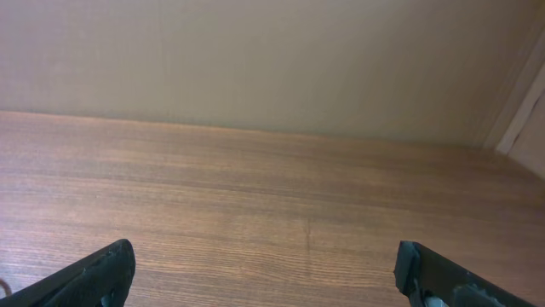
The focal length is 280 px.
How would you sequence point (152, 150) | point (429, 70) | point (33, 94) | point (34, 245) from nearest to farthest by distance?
1. point (34, 245)
2. point (152, 150)
3. point (429, 70)
4. point (33, 94)

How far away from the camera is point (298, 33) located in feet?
1.783

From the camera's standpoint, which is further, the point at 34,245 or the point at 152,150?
the point at 152,150

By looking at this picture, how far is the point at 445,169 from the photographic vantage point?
53.6 cm

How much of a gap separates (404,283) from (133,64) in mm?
632

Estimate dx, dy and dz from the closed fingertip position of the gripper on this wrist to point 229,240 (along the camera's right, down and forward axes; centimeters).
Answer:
(-4.8, 7.0, 23.8)

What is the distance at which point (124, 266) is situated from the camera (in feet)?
0.289

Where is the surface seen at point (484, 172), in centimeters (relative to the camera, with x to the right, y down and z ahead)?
(42.1, 3.9, 53.5)

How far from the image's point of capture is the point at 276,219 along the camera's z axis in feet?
1.219

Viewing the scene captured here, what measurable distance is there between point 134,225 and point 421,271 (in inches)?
13.35

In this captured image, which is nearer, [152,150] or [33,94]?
[152,150]

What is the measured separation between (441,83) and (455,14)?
13.1 centimetres

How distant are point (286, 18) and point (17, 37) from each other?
545 millimetres

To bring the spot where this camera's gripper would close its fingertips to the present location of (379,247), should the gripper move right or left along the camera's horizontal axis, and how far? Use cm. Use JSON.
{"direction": "right", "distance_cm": 13.6}

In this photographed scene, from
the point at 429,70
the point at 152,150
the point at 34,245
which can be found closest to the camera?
the point at 34,245

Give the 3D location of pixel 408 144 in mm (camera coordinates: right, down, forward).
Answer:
(315, -18, 625)

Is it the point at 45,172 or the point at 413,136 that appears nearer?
the point at 45,172

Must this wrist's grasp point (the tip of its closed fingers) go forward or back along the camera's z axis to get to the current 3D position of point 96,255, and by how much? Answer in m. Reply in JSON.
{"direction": "back", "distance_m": 0.018}

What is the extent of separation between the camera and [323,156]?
0.543 metres

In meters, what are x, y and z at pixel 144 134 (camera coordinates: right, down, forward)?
(-0.258, -0.038, 0.567)

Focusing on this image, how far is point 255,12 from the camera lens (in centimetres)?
52.6

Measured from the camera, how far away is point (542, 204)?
454mm

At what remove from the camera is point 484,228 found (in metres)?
0.387

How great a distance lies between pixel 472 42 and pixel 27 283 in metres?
0.775

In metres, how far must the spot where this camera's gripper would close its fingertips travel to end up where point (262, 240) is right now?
0.253

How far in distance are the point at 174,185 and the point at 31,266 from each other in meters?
0.184

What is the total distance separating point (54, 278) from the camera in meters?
0.065
